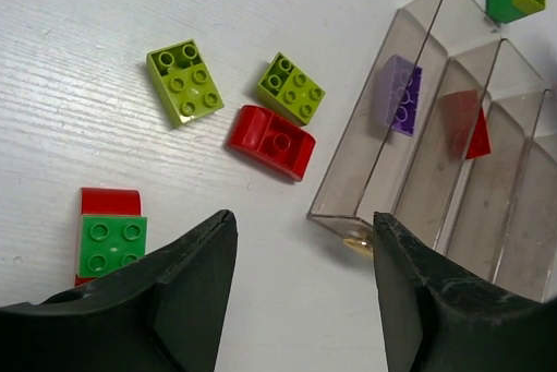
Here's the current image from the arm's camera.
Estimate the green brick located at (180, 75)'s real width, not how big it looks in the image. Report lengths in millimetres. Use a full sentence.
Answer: The estimated width of the green brick located at (180, 75) is 34 mm.
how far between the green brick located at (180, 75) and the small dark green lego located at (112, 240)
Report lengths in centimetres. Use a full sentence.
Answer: distance from the green brick located at (180, 75) to the small dark green lego located at (112, 240) is roughly 10.7 cm
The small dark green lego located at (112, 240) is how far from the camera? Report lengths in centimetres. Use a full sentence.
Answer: From the viewpoint of this photo, the small dark green lego located at (112, 240) is 22.5 cm away.
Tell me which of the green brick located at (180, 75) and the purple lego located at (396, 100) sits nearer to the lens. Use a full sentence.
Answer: Looking at the green brick located at (180, 75) and the purple lego located at (396, 100), the camera sits closer to the green brick.
